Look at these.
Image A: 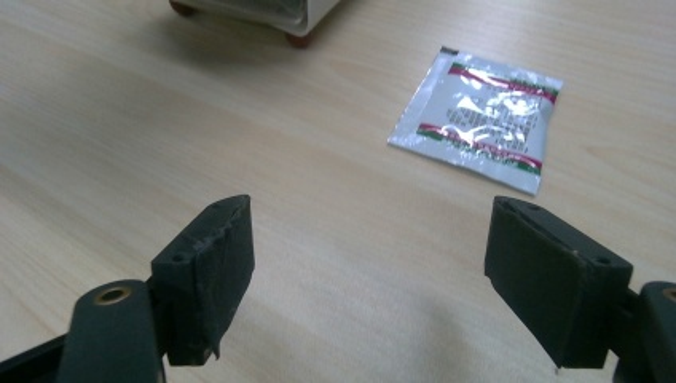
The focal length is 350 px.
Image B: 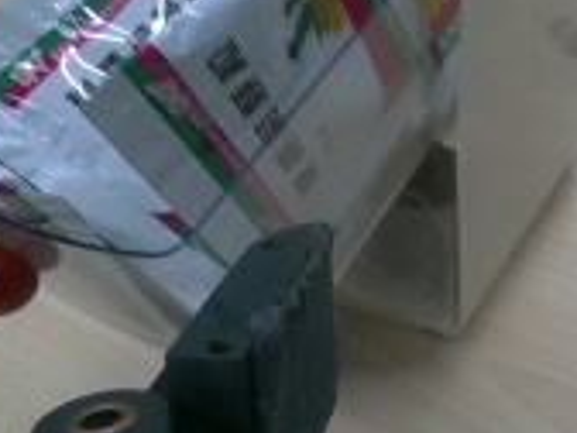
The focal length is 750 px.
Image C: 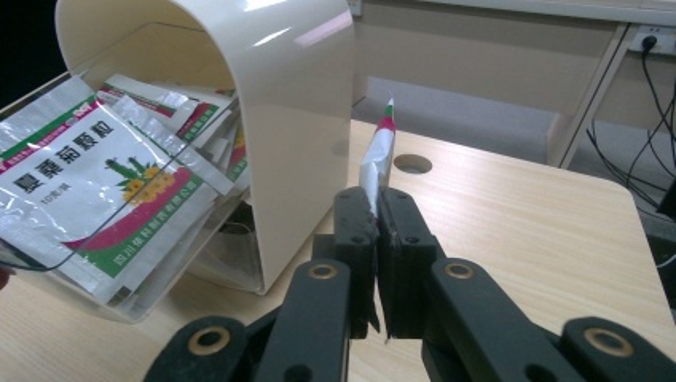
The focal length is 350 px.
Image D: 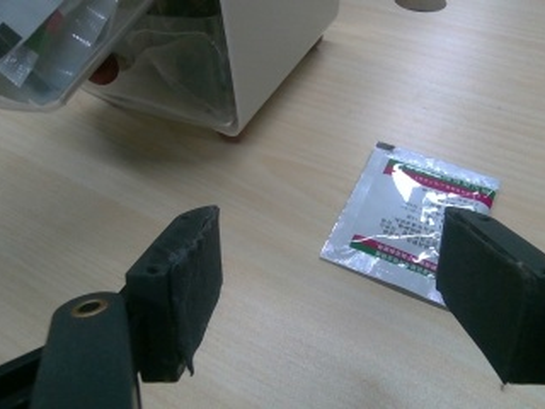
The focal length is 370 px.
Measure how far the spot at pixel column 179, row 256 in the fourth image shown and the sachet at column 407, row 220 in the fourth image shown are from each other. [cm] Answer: 13.9cm.
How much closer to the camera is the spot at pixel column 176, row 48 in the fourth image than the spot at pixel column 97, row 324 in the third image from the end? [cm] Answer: 15.6cm.
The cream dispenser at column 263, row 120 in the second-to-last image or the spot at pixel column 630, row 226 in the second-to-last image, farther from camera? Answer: The spot at pixel column 630, row 226 in the second-to-last image.
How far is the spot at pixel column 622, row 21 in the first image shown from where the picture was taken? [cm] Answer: 23.7cm.
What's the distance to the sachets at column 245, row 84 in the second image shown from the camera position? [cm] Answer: 14.8cm.
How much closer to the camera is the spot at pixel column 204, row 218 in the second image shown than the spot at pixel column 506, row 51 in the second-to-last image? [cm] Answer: 116.6cm.
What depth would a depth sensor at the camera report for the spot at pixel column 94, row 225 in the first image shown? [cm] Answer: 14.2cm.
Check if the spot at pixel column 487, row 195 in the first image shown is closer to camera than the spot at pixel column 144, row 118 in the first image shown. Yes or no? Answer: Yes.
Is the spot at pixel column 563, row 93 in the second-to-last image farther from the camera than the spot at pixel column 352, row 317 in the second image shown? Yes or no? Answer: Yes.
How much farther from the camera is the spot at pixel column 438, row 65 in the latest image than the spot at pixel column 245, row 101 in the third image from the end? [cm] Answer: 12.3cm.
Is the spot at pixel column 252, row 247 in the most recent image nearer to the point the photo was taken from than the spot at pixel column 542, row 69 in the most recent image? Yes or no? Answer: Yes.
